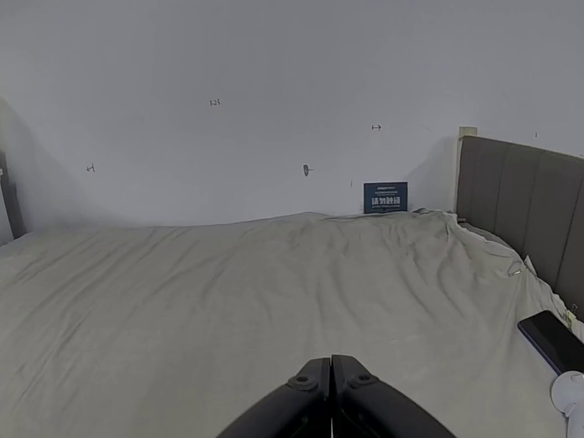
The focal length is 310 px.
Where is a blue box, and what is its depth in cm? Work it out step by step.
Position in the image: (385, 197)
Opposite edges: (363, 198), (407, 196)
Span in the image = √((407 − 363)² + (198 − 196)²) = 44 px
Real span ≈ 17.9 cm
Depth = focal length × real span ÷ span in the image = 310 × 17.9 ÷ 44 = 126.1 cm
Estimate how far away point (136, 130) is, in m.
1.083
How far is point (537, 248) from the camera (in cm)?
63.6
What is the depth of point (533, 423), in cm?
31.8
